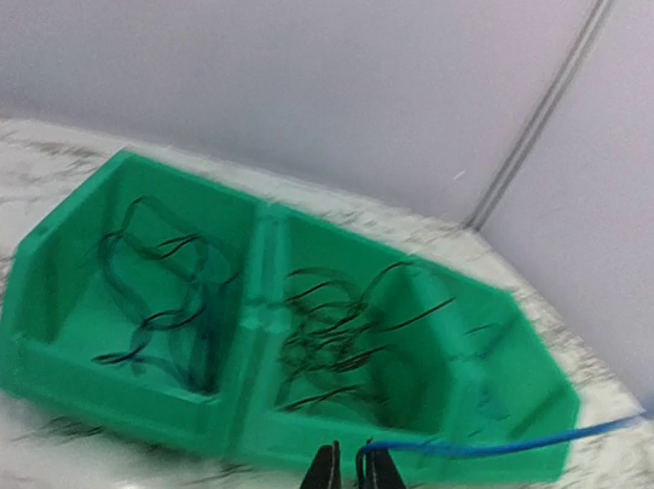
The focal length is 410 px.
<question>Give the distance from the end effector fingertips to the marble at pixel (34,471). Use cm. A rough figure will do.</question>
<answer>Approx. 16 cm.</answer>
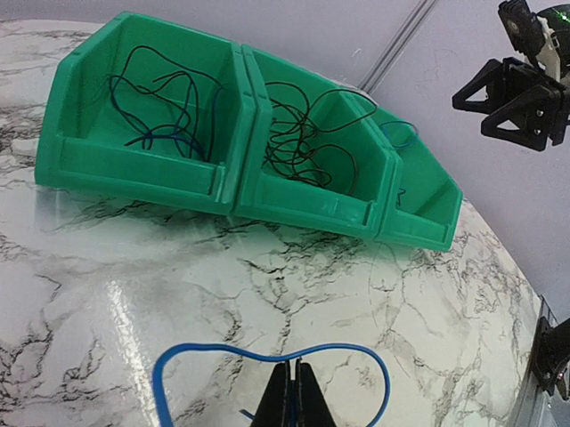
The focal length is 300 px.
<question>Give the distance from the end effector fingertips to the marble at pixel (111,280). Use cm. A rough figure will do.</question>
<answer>Approx. 11 cm.</answer>
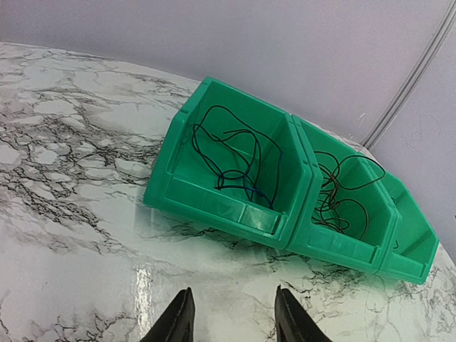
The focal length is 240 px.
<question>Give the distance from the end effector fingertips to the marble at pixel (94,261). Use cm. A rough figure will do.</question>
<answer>Approx. 11 cm.</answer>
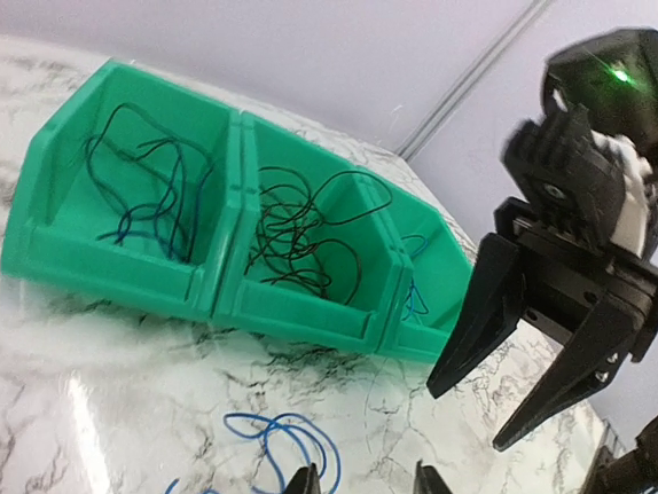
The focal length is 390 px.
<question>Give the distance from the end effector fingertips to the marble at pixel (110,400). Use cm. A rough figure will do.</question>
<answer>Approx. 14 cm.</answer>
